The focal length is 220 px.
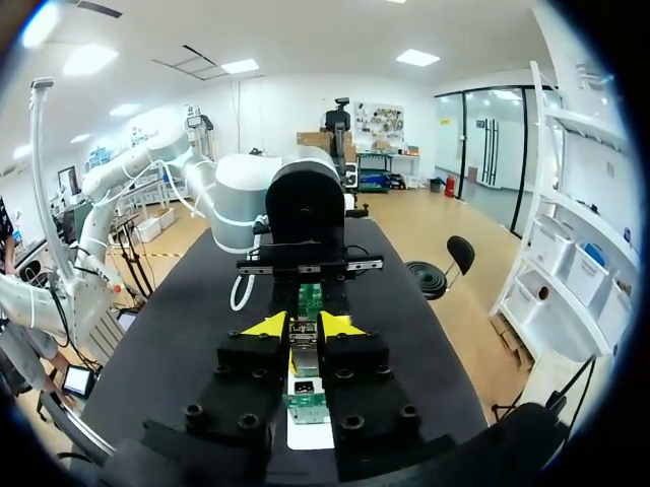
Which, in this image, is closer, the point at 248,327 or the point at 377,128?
the point at 248,327

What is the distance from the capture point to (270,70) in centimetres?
300.4

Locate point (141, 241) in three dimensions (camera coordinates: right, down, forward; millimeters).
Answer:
(-2448, 79, 2391)

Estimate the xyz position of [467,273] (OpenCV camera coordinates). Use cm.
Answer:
(143.8, 34.0, 156.9)

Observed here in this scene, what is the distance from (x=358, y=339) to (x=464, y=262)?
114.2 centimetres

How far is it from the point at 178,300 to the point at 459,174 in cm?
469.2

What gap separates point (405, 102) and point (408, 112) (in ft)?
0.670

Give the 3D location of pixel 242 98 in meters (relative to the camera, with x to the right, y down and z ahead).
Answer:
(-1.269, -2.540, 3.213)

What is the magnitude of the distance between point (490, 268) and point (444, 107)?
3.596 metres

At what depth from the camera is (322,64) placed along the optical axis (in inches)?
114.41

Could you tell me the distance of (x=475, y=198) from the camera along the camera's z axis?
10.476ft

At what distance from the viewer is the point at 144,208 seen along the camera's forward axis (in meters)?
3.137

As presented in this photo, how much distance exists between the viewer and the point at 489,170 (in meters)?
2.715

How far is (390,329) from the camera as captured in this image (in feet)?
1.185

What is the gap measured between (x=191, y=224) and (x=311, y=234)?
3.270 meters

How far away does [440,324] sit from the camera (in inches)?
13.76

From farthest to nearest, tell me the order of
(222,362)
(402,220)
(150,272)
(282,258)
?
(402,220) > (150,272) > (282,258) > (222,362)

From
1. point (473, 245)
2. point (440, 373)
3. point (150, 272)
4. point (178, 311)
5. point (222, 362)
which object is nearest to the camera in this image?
point (222, 362)

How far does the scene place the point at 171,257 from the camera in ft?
6.893

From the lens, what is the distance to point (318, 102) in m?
3.357

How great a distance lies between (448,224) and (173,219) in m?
4.200

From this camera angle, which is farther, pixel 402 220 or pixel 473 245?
pixel 402 220
